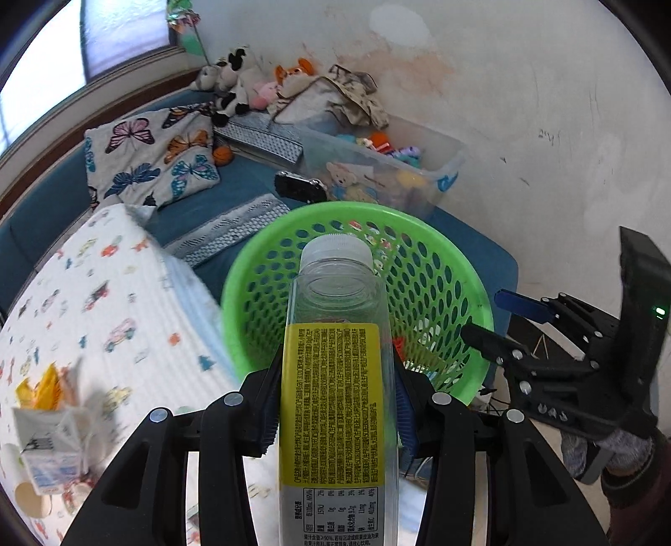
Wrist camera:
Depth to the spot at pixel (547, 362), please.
112 mm
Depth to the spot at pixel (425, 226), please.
297 mm
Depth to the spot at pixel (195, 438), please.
61 mm
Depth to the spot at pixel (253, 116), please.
838 mm
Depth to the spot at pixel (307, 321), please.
100 mm
